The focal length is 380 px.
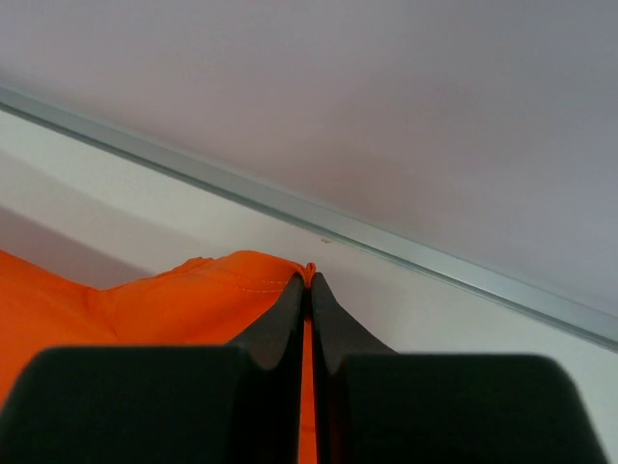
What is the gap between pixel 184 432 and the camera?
0.094 feet

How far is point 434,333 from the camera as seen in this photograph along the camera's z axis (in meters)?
0.38

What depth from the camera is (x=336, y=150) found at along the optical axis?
33.7 centimetres

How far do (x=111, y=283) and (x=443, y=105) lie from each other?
376mm

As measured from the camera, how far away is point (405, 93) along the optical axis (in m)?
0.26

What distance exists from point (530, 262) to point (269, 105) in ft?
0.94

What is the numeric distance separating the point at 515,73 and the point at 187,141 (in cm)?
35.5

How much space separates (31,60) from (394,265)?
480 mm

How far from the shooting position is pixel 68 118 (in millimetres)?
517

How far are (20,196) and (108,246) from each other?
0.14m

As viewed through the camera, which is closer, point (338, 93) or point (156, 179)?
point (338, 93)

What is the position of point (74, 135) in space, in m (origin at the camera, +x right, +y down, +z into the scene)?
(-0.314, -0.126, 0.497)

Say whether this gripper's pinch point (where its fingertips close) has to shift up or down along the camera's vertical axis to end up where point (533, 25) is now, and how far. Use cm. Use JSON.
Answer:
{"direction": "up", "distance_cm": 12.1}

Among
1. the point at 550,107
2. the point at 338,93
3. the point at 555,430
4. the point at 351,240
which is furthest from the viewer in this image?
the point at 351,240

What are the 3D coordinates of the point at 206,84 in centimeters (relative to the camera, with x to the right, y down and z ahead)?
(-9.4, -13.1, 33.8)

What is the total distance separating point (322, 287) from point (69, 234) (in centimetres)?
42.1

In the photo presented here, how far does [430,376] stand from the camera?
31mm

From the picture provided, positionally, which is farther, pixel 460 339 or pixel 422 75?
pixel 460 339

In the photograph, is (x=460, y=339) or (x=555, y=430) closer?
(x=555, y=430)

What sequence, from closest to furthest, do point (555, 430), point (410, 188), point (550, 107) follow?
point (555, 430) < point (550, 107) < point (410, 188)

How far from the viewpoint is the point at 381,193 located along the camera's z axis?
1.198ft

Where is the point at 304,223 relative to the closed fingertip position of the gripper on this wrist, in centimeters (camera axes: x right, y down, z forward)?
(-0.5, -2.6, 28.5)

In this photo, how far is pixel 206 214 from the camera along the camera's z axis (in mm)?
442

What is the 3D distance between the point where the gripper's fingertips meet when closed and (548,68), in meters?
0.18

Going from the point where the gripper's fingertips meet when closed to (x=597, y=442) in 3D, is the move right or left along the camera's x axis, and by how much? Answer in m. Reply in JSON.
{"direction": "right", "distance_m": 0.023}

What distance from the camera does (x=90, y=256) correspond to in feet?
1.39

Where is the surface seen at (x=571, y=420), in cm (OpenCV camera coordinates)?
(2.0, 1.5, 2.9)
